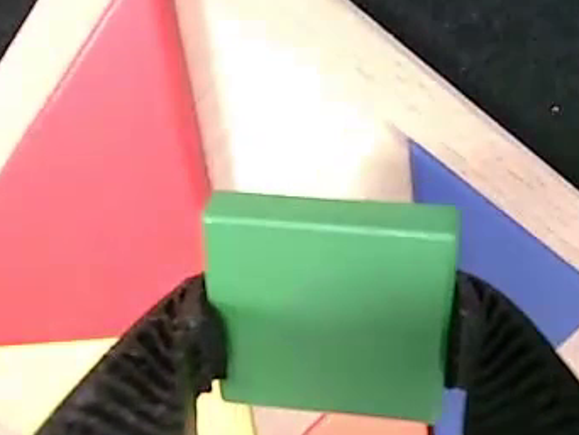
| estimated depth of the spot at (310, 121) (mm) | 138 |
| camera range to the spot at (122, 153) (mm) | 144 |
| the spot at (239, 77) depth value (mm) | 137 |
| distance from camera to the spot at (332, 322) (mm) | 118 |
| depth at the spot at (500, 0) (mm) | 125 |
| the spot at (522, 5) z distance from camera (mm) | 125 |
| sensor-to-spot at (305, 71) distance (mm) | 134 |
